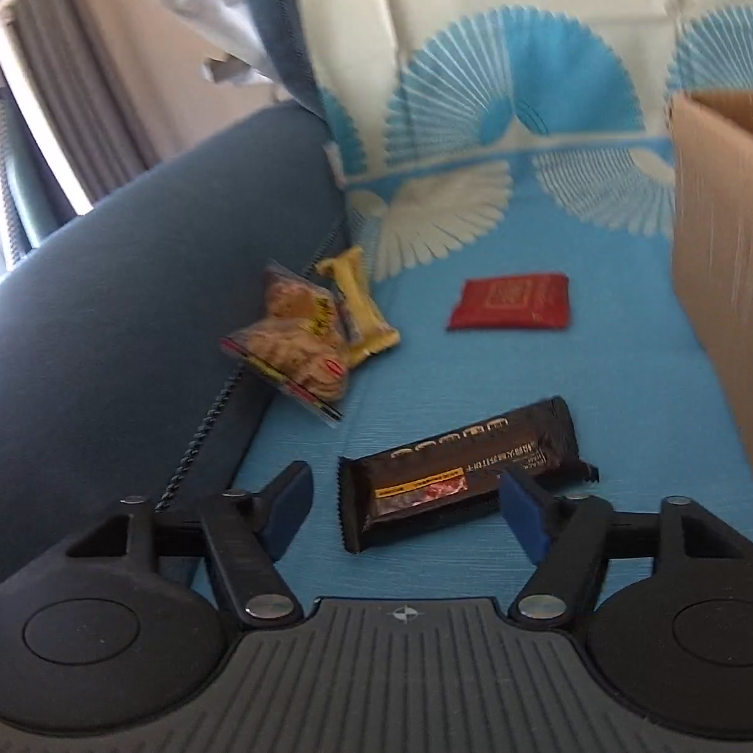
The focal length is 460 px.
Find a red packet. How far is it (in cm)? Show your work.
Location: (510, 303)
Edge pixels: (458, 301), (569, 301)
Size in pixels = 569 − 458 = 111 px
Physical size ≈ 7.7 cm
Distance from the camera = focal length × physical size ÷ size in pixels = 460 × 7.7 ÷ 111 = 31.9 cm
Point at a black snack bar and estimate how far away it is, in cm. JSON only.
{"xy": [460, 476], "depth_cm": 20.2}
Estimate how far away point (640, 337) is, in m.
0.249
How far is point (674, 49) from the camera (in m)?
0.333
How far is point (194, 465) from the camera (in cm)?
23.9
